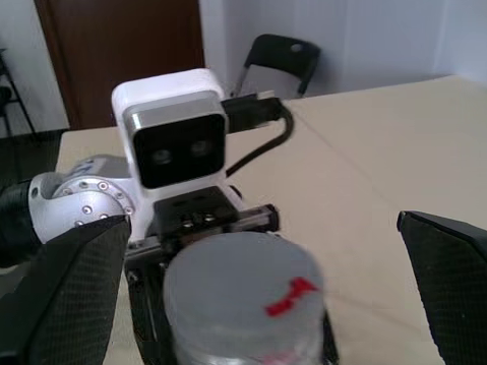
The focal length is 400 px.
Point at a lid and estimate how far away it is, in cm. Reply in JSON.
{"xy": [239, 303], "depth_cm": 10.8}
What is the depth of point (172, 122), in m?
0.160
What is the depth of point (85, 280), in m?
0.074
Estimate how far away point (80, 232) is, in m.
0.082
